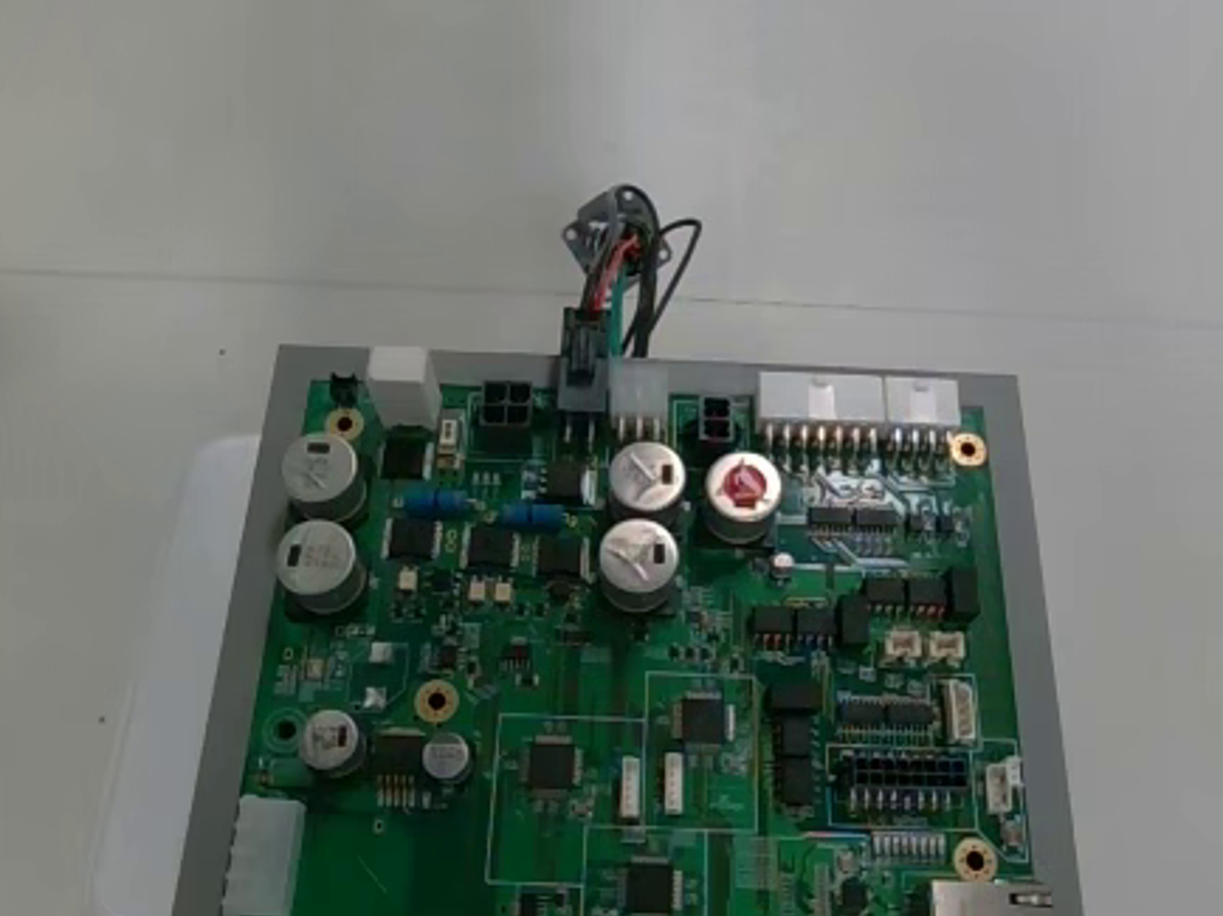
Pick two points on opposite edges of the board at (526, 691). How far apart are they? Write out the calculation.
Actual size ~ 17.2 cm
Endpoints: (259, 679), (1016, 715)
Size in the image = sqrt((1016 - 259)**2 + (715 - 679)**2) = 758 px
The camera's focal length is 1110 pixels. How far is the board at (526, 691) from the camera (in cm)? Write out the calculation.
Distance from the camera = focal length * actual size / size in the image = 1110 * 17.2 / 758 = 25.2 cm
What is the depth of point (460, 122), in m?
0.51
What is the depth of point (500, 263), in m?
0.47
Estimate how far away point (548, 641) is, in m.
0.26
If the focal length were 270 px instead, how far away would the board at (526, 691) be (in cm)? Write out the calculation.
Distance from the camera = focal length * actual size / size in the image = 270 * 17.2 / 758 = 6.1 cm
